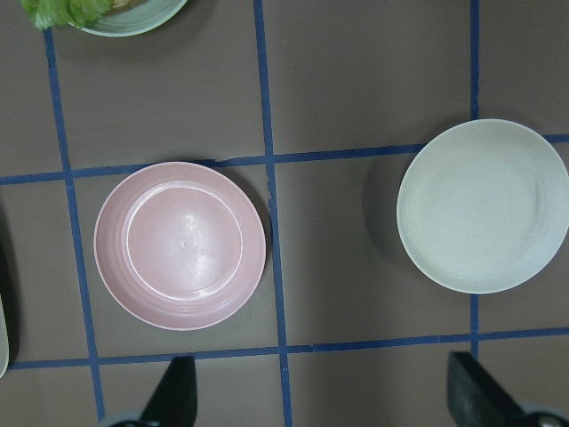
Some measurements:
<question>How far past the fingertips, in the pointing direction, is the pink plate at <180, 236>? I need it in cm. Reply in plain English.</question>
<answer>I'd say 34.2 centimetres.</answer>
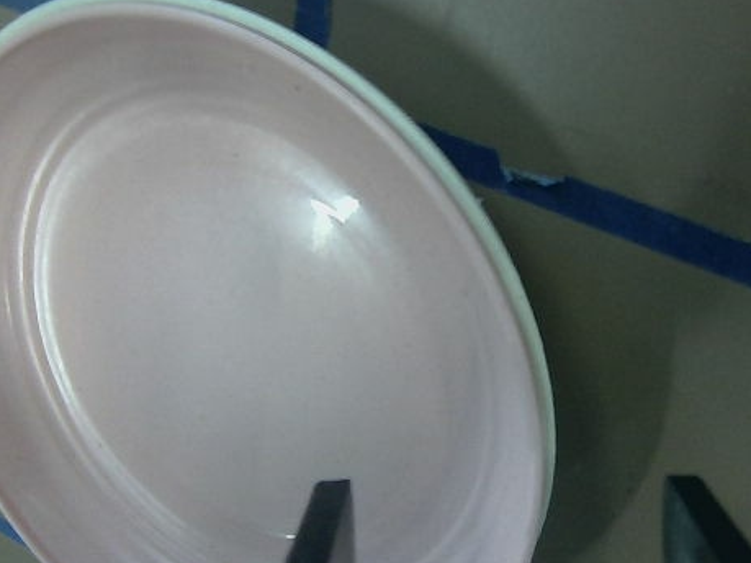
<question>How far past the fingertips, in the pointing direction, is the cream plate at <218, 288>? I need it in cm. Reply in plain English.</question>
<answer>I'd say 6.7 centimetres.</answer>
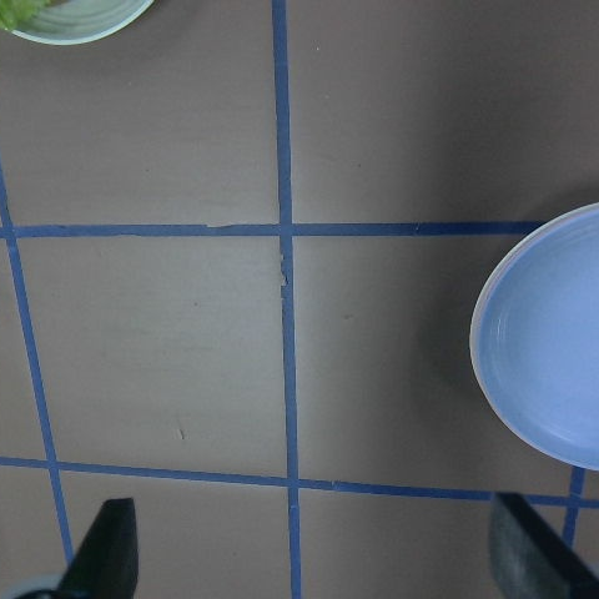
<question>How far past the fingertips, in the pointing direction, is the blue plate at <564, 340>? I need it in cm. Reply in plain English.</question>
<answer>I'd say 28.2 centimetres.</answer>
